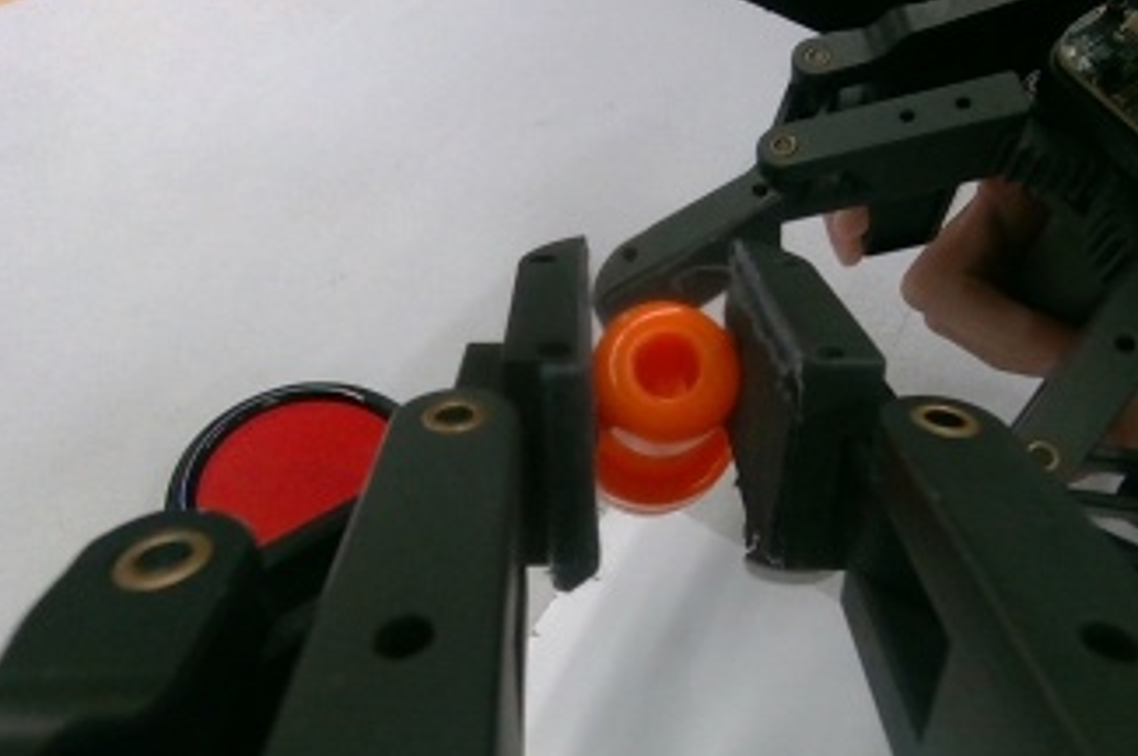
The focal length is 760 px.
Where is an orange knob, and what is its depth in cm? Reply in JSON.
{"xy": [663, 351], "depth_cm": 10.4}
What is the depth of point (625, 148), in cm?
34.1
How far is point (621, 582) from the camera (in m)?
0.209
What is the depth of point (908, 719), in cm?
7.2
